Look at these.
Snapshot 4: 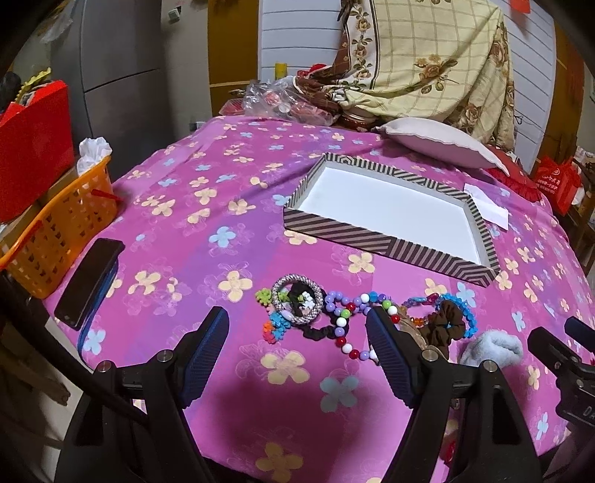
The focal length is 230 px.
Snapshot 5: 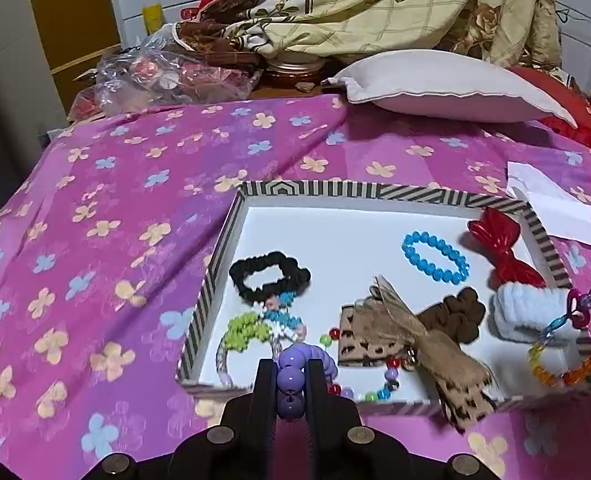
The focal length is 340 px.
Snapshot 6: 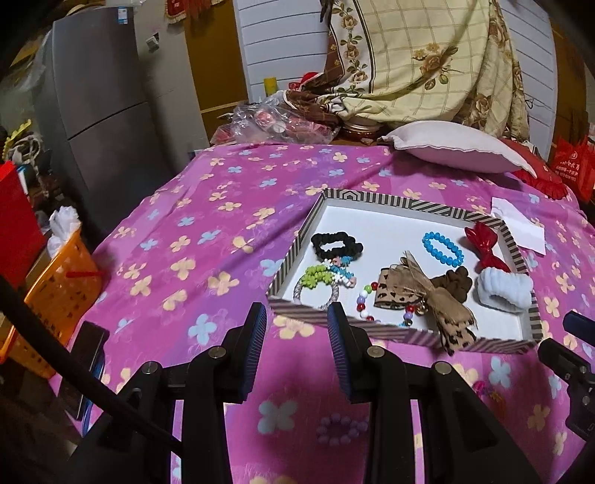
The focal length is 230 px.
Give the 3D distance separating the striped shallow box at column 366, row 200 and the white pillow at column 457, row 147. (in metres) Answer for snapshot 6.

Approx. 0.275 meters

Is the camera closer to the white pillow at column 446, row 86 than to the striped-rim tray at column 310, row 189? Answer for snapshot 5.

No

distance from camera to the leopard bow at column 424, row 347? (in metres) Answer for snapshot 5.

Approx. 0.205 meters

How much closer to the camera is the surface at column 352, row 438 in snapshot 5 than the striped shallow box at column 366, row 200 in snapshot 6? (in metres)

0.288 meters

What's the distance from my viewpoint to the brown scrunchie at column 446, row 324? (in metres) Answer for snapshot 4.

Approx. 0.189 meters

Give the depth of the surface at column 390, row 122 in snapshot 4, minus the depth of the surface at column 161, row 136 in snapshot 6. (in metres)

-0.638 meters

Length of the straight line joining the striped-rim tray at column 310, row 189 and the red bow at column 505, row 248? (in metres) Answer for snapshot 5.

Approx. 0.213 meters

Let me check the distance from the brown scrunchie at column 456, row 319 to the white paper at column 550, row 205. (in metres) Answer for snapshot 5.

Approx. 0.264 meters

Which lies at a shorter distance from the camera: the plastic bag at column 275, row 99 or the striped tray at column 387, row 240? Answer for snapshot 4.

The striped tray

